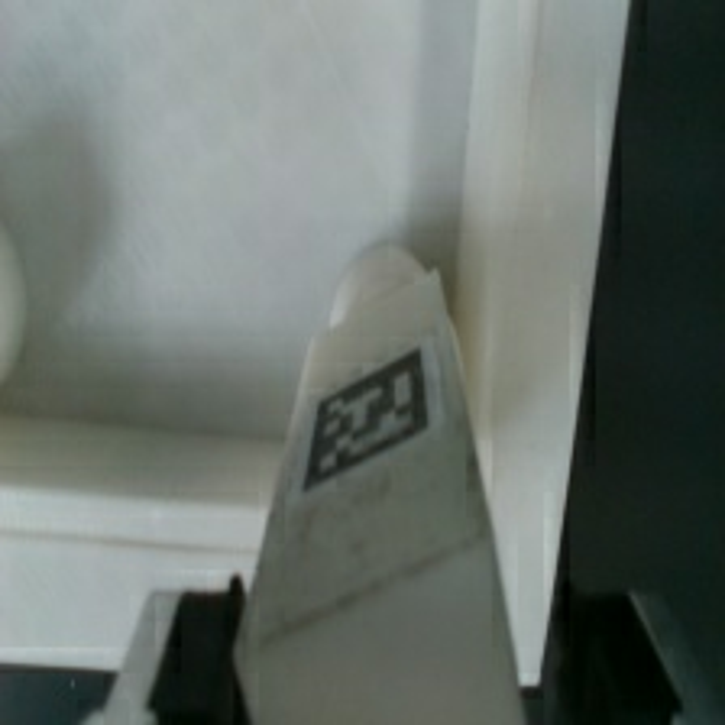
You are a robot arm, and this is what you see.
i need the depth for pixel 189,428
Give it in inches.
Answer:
Depth: 5.9 inches.
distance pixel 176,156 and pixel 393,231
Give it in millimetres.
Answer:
Roughly 60 millimetres in a straight line.
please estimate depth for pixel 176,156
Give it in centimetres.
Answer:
Close to 13.8 centimetres.
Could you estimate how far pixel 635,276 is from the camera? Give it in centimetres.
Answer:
I'd estimate 15.4 centimetres.
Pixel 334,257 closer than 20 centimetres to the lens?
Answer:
yes
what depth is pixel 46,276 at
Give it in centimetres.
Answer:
I'd say 14.0 centimetres.
